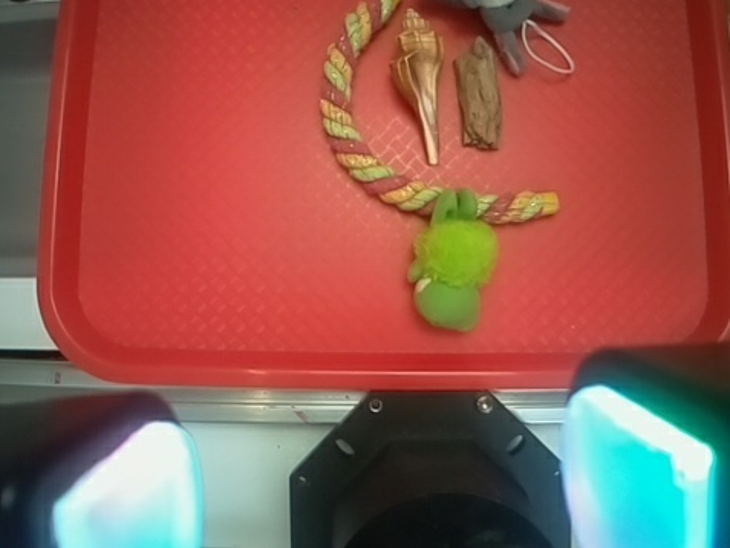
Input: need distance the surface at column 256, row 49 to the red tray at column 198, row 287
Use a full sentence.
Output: The direct distance between the surface at column 256, row 49 and the red tray at column 198, row 287 works out to 148 millimeters.
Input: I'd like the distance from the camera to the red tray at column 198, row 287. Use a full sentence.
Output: The depth of the red tray at column 198, row 287 is 300 millimeters.
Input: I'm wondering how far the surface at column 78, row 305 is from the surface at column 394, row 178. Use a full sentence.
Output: The Euclidean distance from the surface at column 394, row 178 to the surface at column 78, row 305 measures 203 millimeters.
